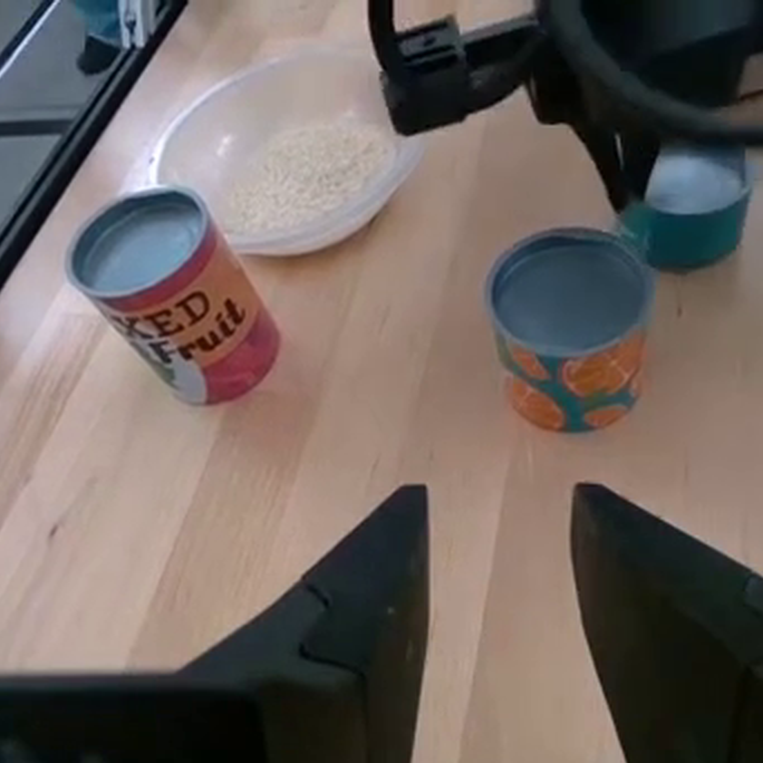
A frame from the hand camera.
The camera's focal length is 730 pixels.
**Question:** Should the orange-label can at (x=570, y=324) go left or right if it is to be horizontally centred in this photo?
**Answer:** left

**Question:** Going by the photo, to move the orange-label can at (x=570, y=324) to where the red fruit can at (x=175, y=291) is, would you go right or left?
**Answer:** left

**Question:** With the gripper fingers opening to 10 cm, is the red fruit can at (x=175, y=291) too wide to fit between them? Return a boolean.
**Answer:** False

